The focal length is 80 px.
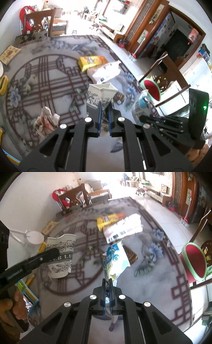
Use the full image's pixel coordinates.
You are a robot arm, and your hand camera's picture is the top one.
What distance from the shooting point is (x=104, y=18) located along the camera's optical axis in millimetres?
2898

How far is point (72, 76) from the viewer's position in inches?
12.48

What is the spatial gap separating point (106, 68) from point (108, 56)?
0.181 meters

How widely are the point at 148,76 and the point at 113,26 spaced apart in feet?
7.750

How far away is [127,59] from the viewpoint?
7.105 ft

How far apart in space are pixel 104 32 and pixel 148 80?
2886 mm

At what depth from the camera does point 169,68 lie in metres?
0.590

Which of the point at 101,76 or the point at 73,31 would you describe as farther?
the point at 73,31

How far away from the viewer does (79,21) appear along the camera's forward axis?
3.116 metres

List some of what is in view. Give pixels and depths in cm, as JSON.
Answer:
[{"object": "white flat plastic pack", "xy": [104, 72], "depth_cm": 34.3}, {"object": "yellow rectangular packet", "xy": [91, 61], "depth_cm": 34.9}, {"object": "round worktop", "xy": [44, 73], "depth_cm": 26.7}, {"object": "crumpled paper wad", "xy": [45, 119], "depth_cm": 15.0}, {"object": "paper cup", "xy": [98, 95], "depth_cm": 11.6}, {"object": "small brown box", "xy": [118, 98], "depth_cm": 31.6}]

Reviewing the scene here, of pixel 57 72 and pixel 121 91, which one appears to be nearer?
pixel 57 72

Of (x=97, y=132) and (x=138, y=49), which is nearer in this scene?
(x=97, y=132)

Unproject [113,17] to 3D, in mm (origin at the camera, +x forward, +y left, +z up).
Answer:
(2629, -324, 2781)

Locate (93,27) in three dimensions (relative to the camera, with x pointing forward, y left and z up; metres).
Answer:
(2.780, 0.511, 2.288)

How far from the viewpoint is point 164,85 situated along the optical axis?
640 mm

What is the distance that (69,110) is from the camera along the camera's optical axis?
9.25 inches

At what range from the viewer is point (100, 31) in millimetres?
2920

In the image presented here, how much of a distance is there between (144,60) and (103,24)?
219.8cm
